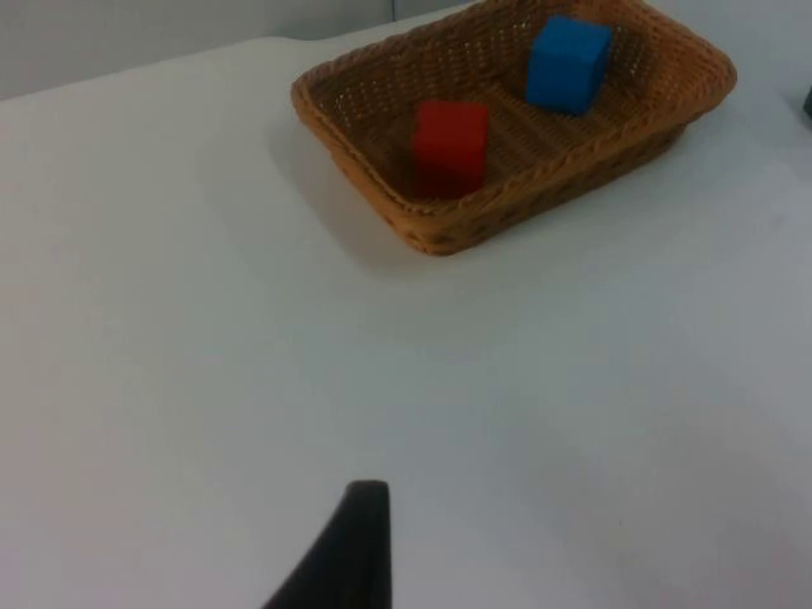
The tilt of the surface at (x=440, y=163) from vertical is 1 deg.
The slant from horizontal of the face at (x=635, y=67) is 73 deg.
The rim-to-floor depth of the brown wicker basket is 5 centimeters.
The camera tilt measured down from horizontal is 49 deg.
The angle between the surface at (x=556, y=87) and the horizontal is 87 deg.
